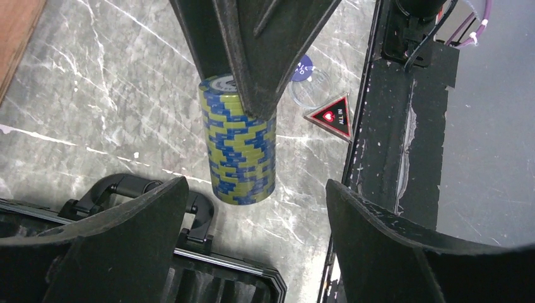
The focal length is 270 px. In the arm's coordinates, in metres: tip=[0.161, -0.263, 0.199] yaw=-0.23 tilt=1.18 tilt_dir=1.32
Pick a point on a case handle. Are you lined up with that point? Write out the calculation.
Case handle: at (126, 190)
Spot straight below the gripper: (255, 185)
Gap right in the image ≈ -0.143 m
Gap up in the image ≈ 0.020 m
Image right, in the arm's axes = (cos(yaw), sin(yaw)) = (cos(-0.23), sin(-0.23)) = (0.974, -0.228)
Image up, in the arm's axes = (-sin(yaw), cos(yaw)) = (0.228, 0.974)
Move = gap right × image right + gap up × image up = -0.143 × (0.974, -0.228) + 0.020 × (0.228, 0.974) = (-0.135, 0.052) m
New position = tip + move = (0.161, -0.263) + (-0.135, 0.052) = (0.026, -0.211) m
Length of the move = √((-0.135)² + 0.052²) = 0.145 m
Lined up (within 0.02 m)? 0.145 ≥ 0.02, so no
